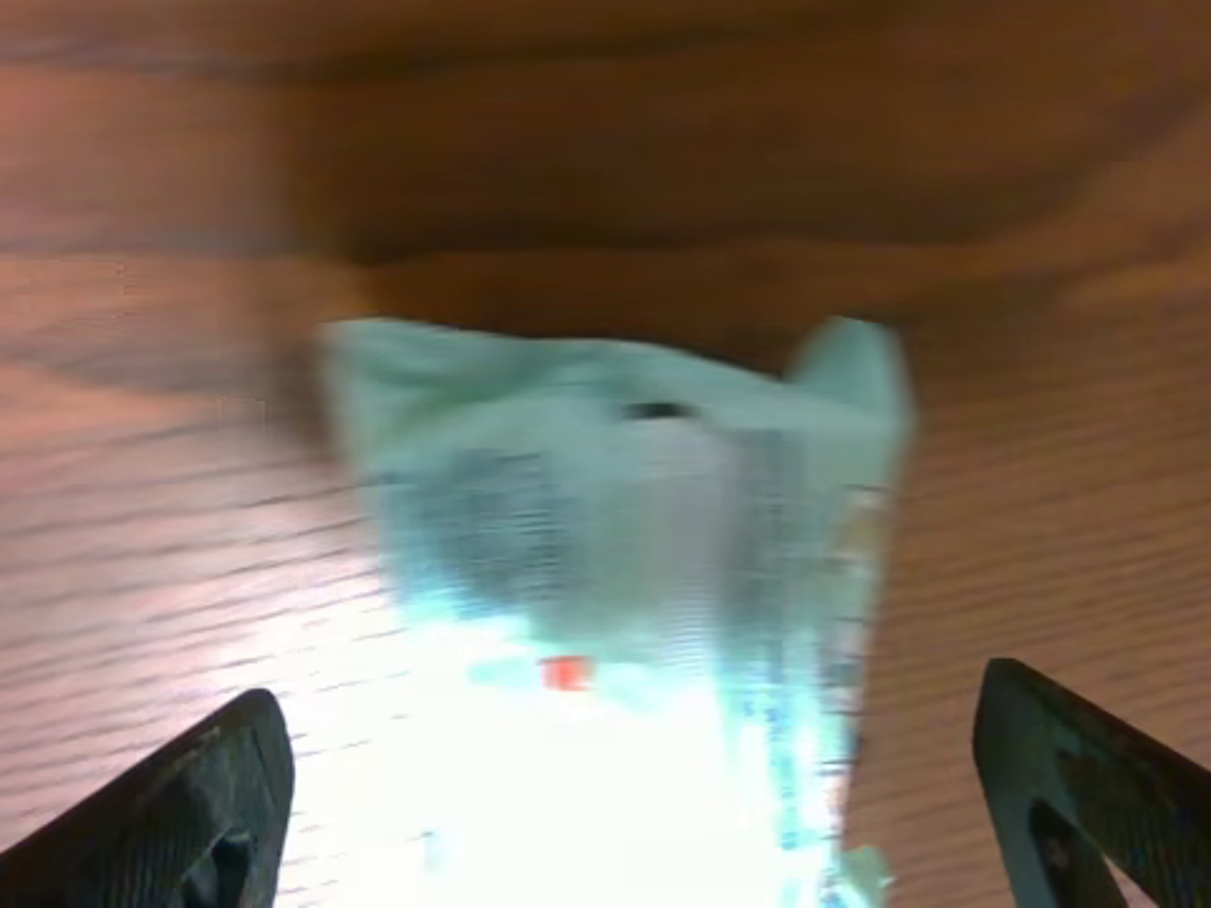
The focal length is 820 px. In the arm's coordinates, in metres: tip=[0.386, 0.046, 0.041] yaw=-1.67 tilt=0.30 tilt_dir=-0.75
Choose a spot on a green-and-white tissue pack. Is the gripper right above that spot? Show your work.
Green-and-white tissue pack: pixel (629, 490)
Going straight down, the gripper lands at: (563, 597)
Offset right in the picture ≈ 0.011 m
Offset up in the picture ≈ 0.018 m
Picture right, in the arm's axes = (cos(yaw), sin(yaw)) = (cos(-1.67), sin(-1.67)) = (-0.099, -0.995)
Picture up, in the arm's axes = (-sin(yaw), cos(yaw)) = (0.995, -0.099)
Move = offset right × picture right + offset up × picture up = 0.011 × (-0.099, -0.995) + 0.018 × (0.995, -0.099) = (0.017, -0.013) m
New position = tip + move = (0.386, 0.046) + (0.017, -0.013) = (0.403, 0.033) m
Distance to move = √(0.017² + (-0.013)²) = 0.021 m
Lined up (within 0.02 m)? 0.021 ≥ 0.02, so no
